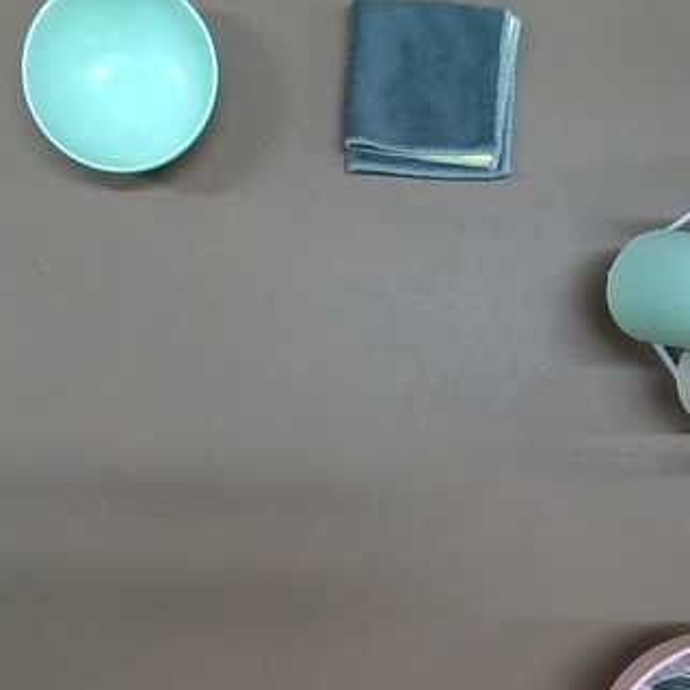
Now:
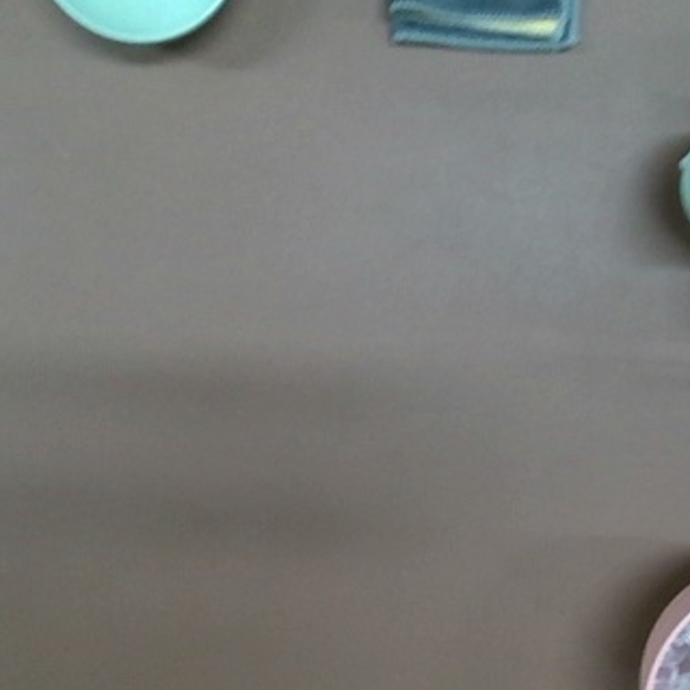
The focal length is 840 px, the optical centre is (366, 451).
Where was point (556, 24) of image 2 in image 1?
[492, 157]
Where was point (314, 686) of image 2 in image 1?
out of view
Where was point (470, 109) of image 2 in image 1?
[418, 229]
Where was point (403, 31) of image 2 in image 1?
[357, 162]
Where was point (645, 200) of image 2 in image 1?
[578, 307]
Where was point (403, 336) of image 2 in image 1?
[361, 432]
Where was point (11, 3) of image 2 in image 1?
[5, 137]
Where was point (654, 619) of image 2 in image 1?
out of view
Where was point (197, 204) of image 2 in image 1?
[171, 313]
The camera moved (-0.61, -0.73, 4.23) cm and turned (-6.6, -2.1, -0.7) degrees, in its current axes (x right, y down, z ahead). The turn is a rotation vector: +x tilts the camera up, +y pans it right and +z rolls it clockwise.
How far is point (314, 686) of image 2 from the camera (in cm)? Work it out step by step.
In image 1: out of view, so can't triangulate
Estimated depth: about 66.0 cm
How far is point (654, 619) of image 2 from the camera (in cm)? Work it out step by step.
In image 1: out of view, so can't triangulate
Estimated depth: about 63.8 cm
